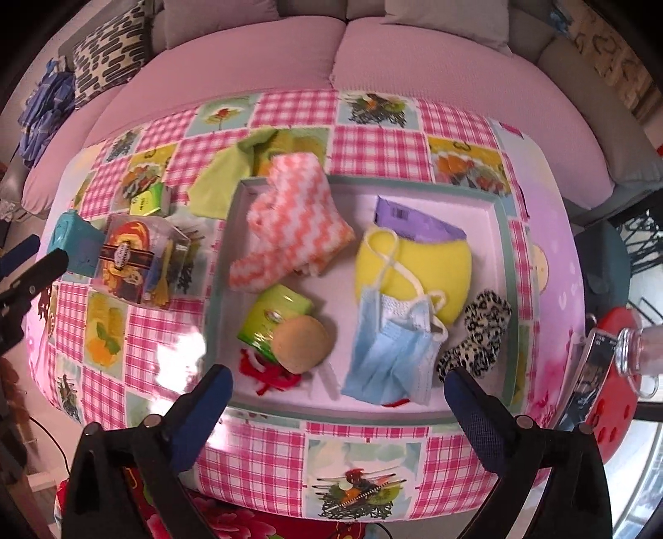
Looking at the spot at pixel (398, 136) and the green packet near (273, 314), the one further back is the spot at pixel (398, 136).
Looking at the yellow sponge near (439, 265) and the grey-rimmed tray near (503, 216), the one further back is the grey-rimmed tray.
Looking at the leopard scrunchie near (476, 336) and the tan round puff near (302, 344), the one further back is the tan round puff.
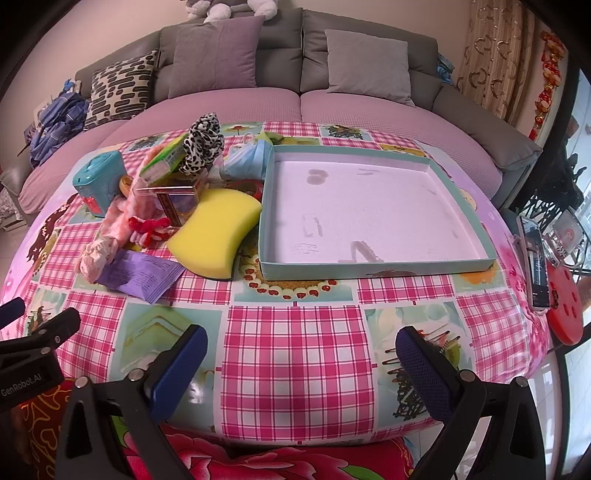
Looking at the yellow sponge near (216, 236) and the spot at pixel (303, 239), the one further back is the spot at pixel (303, 239).
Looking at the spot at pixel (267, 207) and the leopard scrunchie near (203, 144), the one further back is the spot at pixel (267, 207).
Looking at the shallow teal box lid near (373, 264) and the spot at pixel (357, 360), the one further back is the shallow teal box lid near (373, 264).
